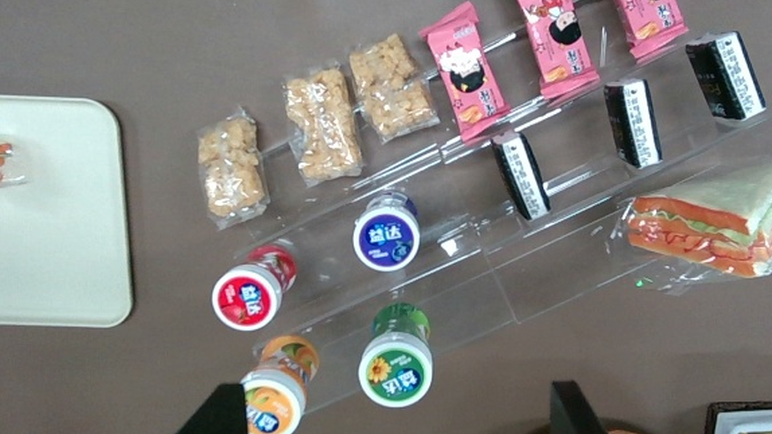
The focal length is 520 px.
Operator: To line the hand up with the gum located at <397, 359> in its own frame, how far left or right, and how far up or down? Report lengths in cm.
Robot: The gripper should go 2.0 cm to the left and 8.7 cm down.
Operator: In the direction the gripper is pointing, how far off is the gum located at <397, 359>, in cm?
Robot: 22.0 cm ahead.
